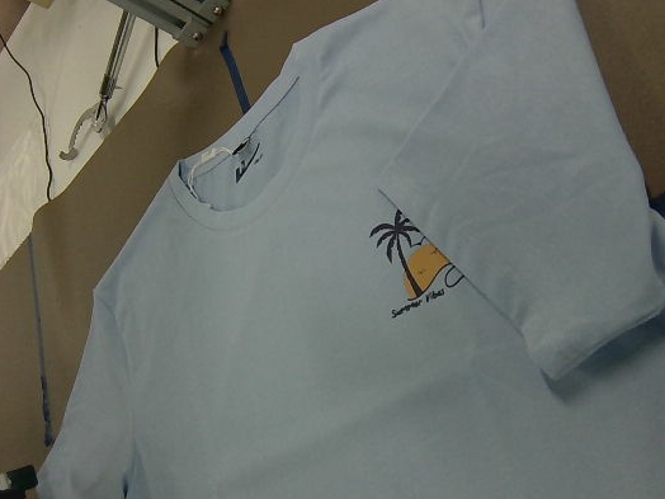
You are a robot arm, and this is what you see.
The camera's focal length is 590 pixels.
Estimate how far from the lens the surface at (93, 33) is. 98.8 cm
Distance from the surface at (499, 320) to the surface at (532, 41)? 16.0 cm
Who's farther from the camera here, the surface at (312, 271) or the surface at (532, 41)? The surface at (312, 271)
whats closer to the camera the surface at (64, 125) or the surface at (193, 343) The surface at (193, 343)
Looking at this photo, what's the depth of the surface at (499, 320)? 32.7 cm
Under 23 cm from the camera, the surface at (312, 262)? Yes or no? No
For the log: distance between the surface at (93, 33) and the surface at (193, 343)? 71.8 cm
